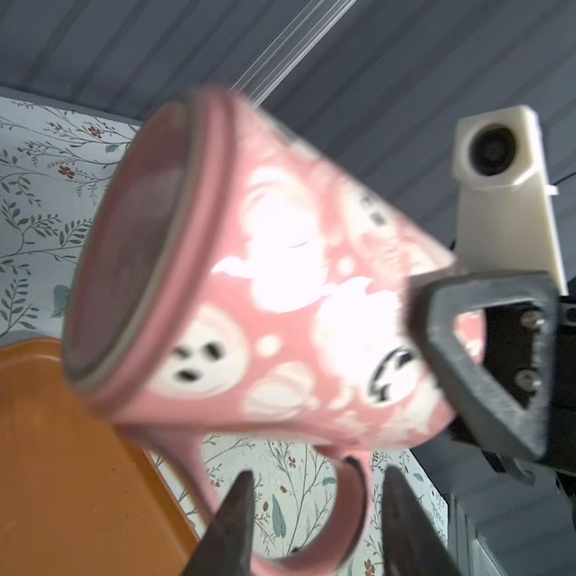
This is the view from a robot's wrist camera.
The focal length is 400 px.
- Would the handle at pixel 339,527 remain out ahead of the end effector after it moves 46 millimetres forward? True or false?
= false
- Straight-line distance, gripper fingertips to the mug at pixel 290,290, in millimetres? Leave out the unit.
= 47
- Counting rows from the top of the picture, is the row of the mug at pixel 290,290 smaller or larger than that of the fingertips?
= smaller
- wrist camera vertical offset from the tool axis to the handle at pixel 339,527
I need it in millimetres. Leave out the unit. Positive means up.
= -57
